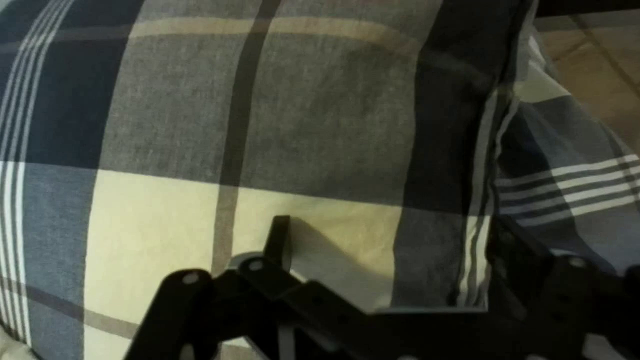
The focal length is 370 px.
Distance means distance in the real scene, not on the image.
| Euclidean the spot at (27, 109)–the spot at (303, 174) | 17.6 cm |
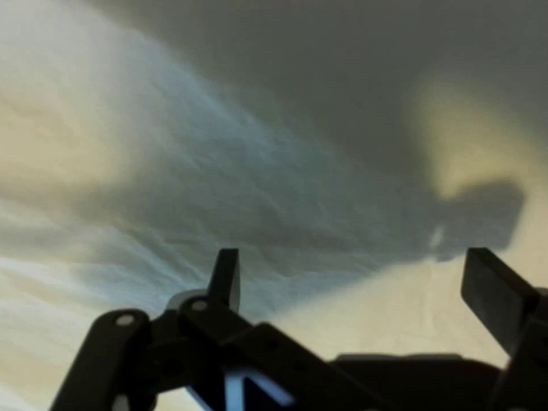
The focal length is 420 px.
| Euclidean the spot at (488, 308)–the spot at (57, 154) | 16.3 cm |
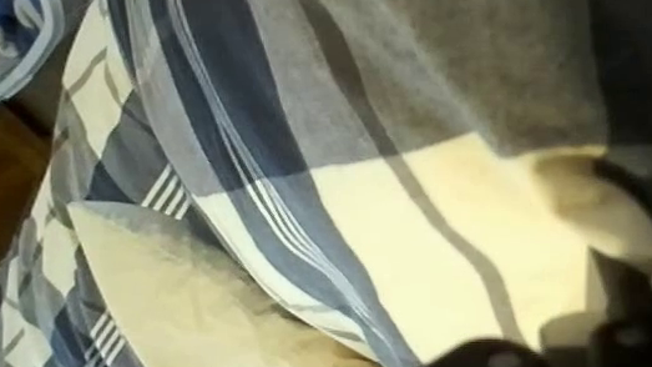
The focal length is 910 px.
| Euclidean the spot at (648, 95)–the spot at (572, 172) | 1.8 cm |
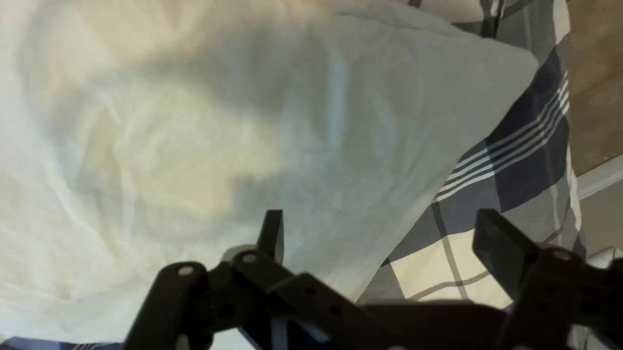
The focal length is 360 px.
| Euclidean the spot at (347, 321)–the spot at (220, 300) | 4.8 cm |
